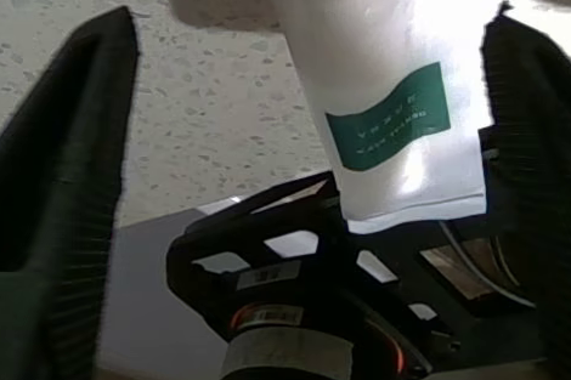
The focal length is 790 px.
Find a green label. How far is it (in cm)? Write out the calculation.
Pixel: (373, 132)
Opposite edges: (336, 147), (445, 94)
Apparent size = sqrt((445 - 336)**2 + (147 - 94)**2) = 121 px
Physical size ~ 2.8 cm
Depth = focal length * physical size / apparent size = 790 * 2.8 / 121 = 18.3 cm
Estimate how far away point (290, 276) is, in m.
0.38
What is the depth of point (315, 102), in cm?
16.9
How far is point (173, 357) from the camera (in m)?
1.45
